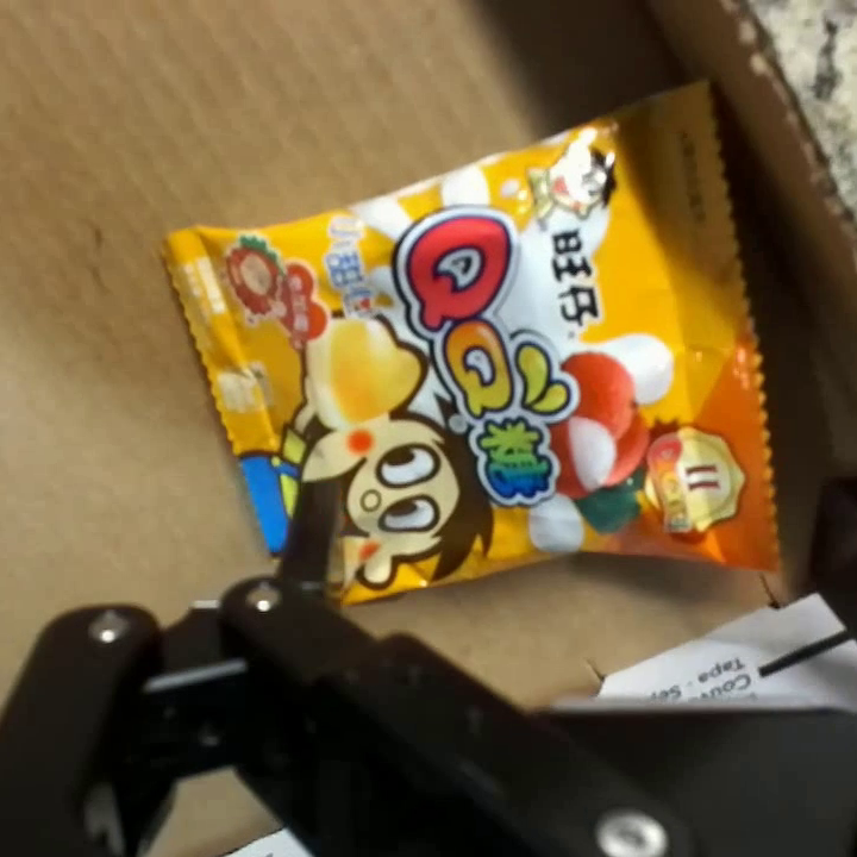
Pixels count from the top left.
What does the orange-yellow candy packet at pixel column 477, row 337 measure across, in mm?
112 mm
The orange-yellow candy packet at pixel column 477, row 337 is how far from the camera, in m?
0.17 m
